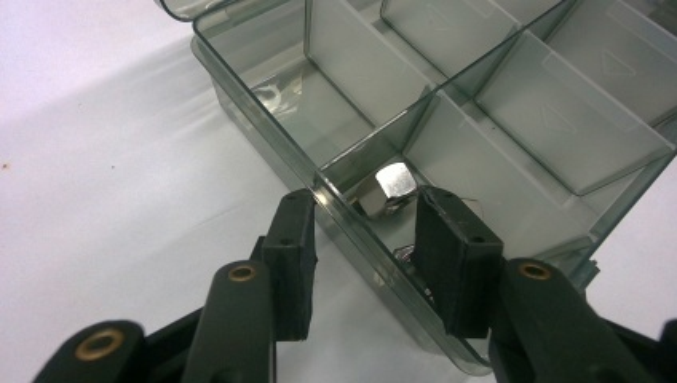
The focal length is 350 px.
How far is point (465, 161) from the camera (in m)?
0.118
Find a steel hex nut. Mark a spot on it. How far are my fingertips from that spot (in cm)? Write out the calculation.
Where the fingertips would meet: pixel (367, 214), depth ≈ 11.4 cm
Steel hex nut: pixel (387, 190), depth ≈ 11.6 cm
Forward = object depth − fingertip depth = 11.6 − 11.4 = 0.2 cm
Right of the fingertips ≈ 0.7 cm
Down from the fingertips ≈ -0.8 cm
Straight-line distance = √(forward² + right² + down²) = √(0.2² + 0.7² + (-0.8)²) = 1.1 cm
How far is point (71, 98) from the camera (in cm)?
13.9
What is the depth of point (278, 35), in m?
0.142
